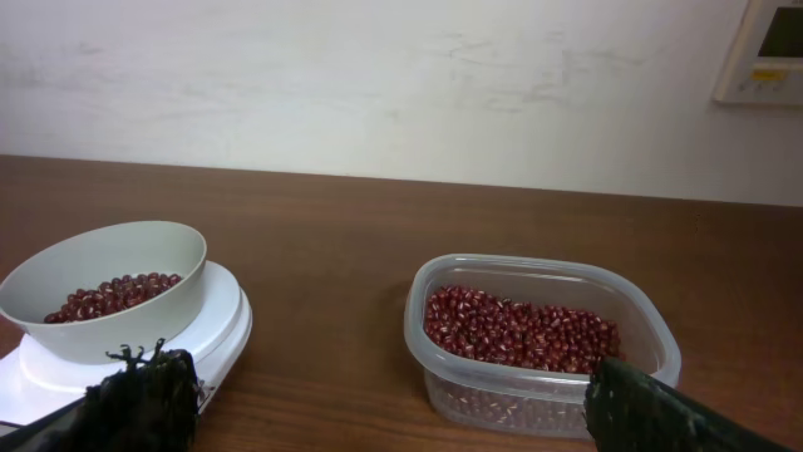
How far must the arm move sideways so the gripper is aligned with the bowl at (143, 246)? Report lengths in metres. About 0.208 metres to the left.
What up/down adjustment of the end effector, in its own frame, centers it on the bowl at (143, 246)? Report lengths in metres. For the arm to point straight at the bowl at (143, 246), its up/down shift in the end effector's frame is 0.080 metres down.
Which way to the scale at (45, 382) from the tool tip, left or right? Confirmed: left.
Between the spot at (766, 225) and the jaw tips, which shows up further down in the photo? In the photo, the jaw tips appear further down.
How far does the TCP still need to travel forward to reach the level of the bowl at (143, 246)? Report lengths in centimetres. 21.8 centimetres from the fingertips.
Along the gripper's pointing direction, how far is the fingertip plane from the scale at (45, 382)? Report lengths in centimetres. 11.6 centimetres or so.
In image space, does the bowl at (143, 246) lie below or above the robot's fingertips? In the picture, the bowl at (143, 246) is above the robot's fingertips.
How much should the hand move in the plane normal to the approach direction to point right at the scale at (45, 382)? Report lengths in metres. Move the gripper 0.222 metres to the left and 0.124 metres down.
